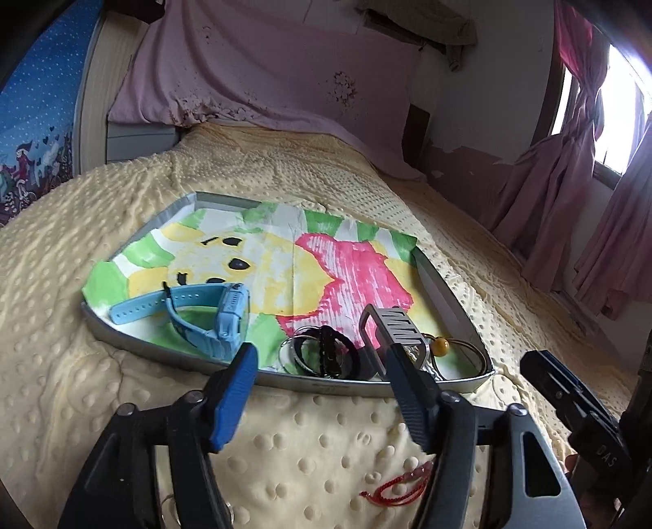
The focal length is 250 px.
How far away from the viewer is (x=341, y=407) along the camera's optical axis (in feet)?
0.533

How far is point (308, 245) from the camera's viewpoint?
329 mm

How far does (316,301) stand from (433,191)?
1.246m

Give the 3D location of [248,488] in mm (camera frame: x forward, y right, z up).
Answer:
(96, -39, -108)

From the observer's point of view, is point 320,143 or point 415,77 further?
point 415,77

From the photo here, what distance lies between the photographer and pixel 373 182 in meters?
0.782

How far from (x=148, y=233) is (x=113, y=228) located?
0.075 m

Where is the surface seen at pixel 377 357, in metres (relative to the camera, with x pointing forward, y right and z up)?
(0.177, 0.041, -0.055)

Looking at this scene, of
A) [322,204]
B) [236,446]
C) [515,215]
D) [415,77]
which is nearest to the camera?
[236,446]

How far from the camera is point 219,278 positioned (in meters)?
0.231

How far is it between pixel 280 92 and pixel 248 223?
122.4 cm

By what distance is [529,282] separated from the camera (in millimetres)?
662

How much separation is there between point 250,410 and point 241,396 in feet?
0.194

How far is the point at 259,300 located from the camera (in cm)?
22.6

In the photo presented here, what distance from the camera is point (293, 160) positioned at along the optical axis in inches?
29.65

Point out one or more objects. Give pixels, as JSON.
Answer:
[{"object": "shallow grey tray", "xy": [171, 344]}]

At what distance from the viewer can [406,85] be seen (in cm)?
120.8

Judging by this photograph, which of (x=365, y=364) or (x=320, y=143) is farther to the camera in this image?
(x=320, y=143)
